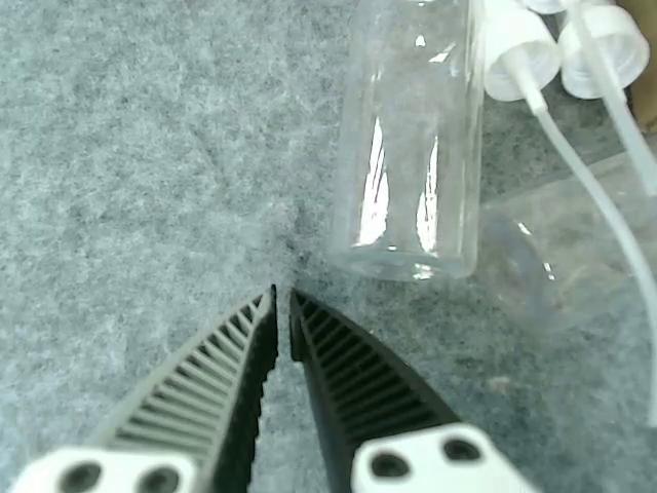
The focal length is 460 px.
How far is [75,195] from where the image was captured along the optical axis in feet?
0.51

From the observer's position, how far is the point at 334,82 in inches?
6.19

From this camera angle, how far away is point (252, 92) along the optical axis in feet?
0.52

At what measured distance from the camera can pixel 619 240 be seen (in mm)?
142

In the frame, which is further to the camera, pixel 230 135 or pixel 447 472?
pixel 230 135

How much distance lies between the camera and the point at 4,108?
0.16 metres

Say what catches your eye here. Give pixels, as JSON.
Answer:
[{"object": "bottle", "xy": [411, 154]}]

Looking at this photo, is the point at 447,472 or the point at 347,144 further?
the point at 347,144

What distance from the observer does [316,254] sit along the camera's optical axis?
14.6cm

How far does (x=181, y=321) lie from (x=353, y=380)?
0.237 feet

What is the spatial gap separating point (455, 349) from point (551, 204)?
0.179 feet

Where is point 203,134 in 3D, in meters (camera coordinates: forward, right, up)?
(0.157, -0.042, 0.039)

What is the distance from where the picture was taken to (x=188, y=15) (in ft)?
0.54

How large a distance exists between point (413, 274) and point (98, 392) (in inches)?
4.06

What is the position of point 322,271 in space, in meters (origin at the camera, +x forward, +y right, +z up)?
(0.146, -0.002, -0.007)

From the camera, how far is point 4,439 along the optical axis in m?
0.14

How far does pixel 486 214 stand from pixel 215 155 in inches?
3.56

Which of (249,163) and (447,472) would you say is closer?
(447,472)
